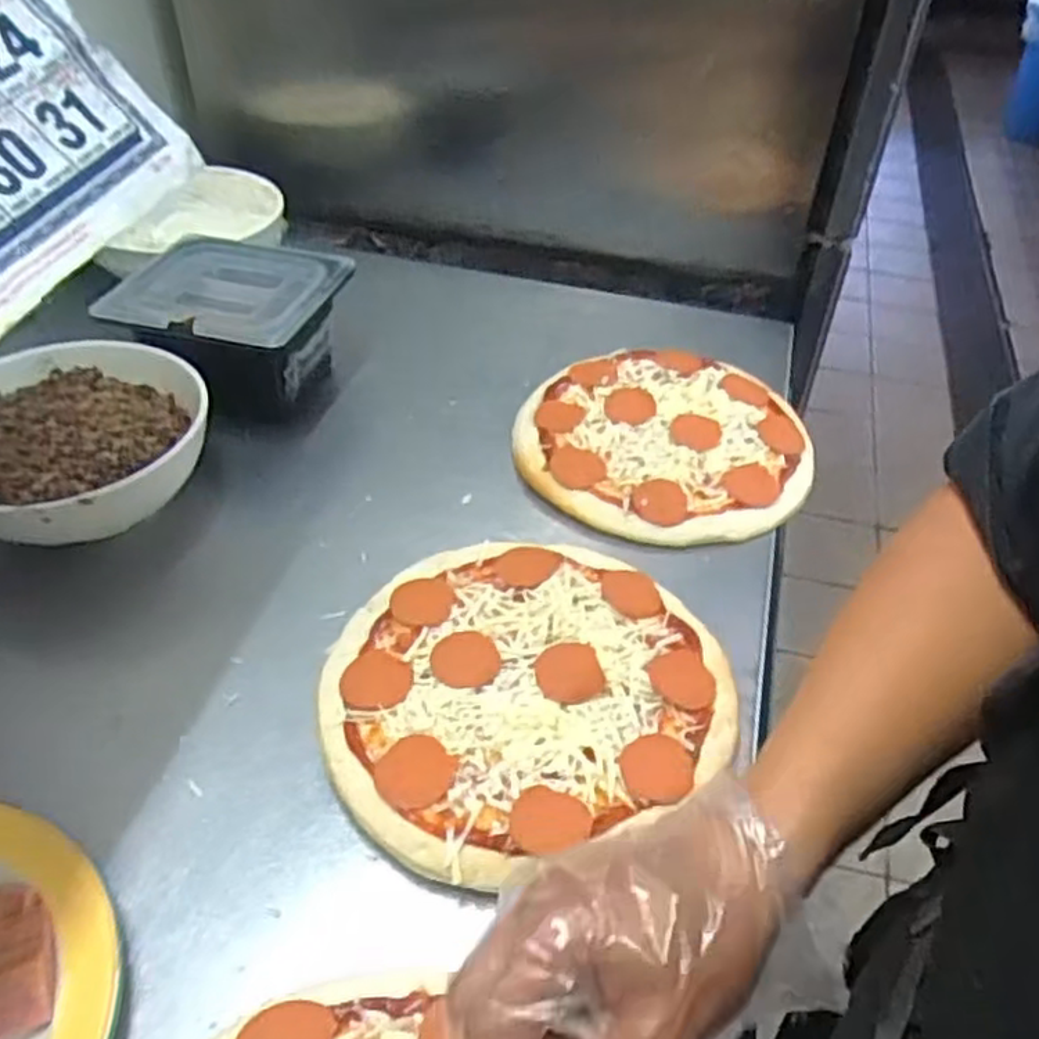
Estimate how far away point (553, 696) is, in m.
0.554
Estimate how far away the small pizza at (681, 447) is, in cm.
75.4
